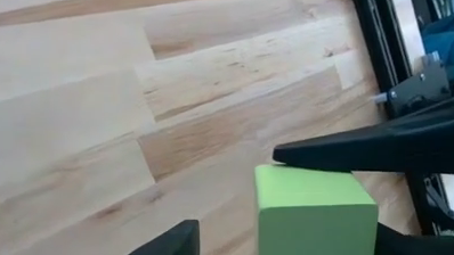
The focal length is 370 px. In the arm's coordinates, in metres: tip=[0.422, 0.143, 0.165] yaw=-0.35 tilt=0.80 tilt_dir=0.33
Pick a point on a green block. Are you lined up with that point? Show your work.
Green block: pixel (315, 237)
Where the gripper would land if it went straight down: (286, 239)
Error right in the picture ≈ -0.004 m
Error up in the picture ≈ 0.001 m
Picture right, in the arm's axes = (cos(yaw), sin(yaw)) = (cos(-0.35), sin(-0.35)) = (0.939, -0.343)
Picture up, in the arm's axes = (-sin(yaw), cos(yaw)) = (0.343, 0.939)
Move = error right × picture right + error up × picture up = -0.004 × (0.939, -0.343) + 0.001 × (0.343, 0.939) = (-0.003, 0.002) m
New position = tip + move = (0.422, 0.143) + (-0.003, 0.002) = (0.419, 0.145) m
Distance to move = √((-0.003)² + 0.002²) = 0.004 m
Lined up (within 0.02 m)? 0.004 < 0.02, so yes
